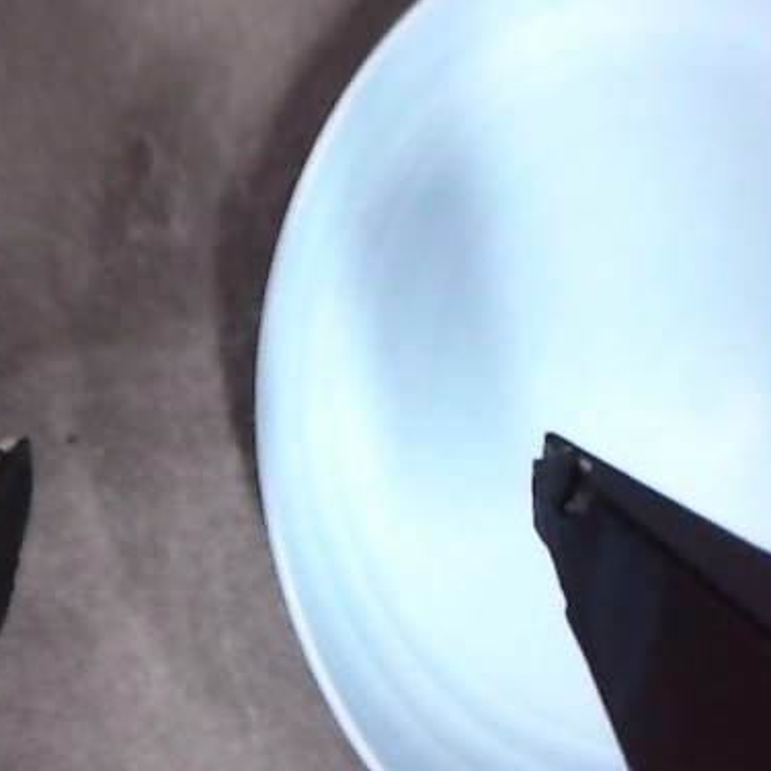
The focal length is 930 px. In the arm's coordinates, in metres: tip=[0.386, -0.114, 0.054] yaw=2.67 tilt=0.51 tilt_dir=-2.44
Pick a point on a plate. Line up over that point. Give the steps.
Plate: pixel (607, 206)
Where the gripper would land: (232, 448)
Gap right in the picture ≈ 0.079 m
Gap up in the picture ≈ 0.049 m
Picture right, in the arm's axes = (cos(yaw), sin(yaw)) = (cos(2.67), sin(2.67)) = (-0.891, 0.454)
Picture up, in the arm's axes = (-sin(yaw), cos(yaw)) = (-0.454, -0.891)
Move = gap right · picture right + gap up · picture up = 0.079 · (-0.891, 0.454) + 0.049 · (-0.454, -0.891) = (-0.093, -0.008) m
Goal = tip + move = (0.386, -0.114) + (-0.093, -0.008) = (0.293, -0.122) m
Length of the move = √((-0.093)² + (-0.008)²) = 0.093 m
Lined up to begin with (within 0.02 m)? 0.093 ≥ 0.02, so no
